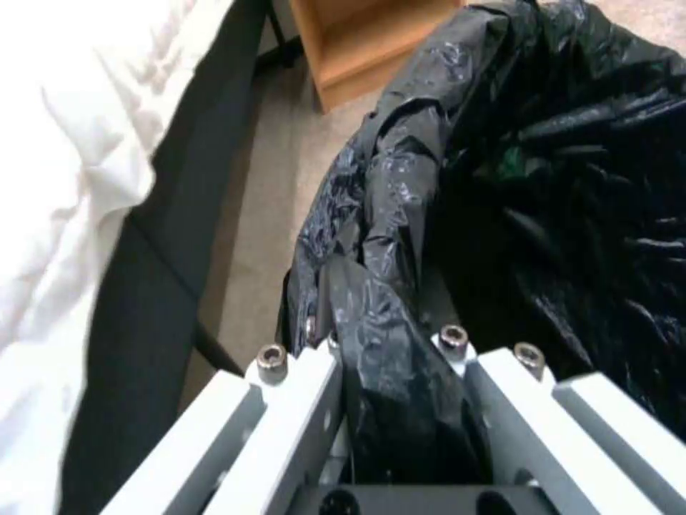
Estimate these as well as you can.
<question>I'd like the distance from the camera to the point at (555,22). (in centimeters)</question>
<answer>That's 14.9 cm.</answer>
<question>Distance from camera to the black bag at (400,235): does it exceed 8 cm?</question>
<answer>Yes</answer>
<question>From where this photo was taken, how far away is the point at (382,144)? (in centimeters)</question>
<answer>12.5 cm.</answer>
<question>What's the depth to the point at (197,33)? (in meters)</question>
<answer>0.460 m from the camera.</answer>
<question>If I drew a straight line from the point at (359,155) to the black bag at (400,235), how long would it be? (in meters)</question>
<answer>Roughly 0.044 m.</answer>
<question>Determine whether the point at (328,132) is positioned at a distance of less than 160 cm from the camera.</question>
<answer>Yes</answer>
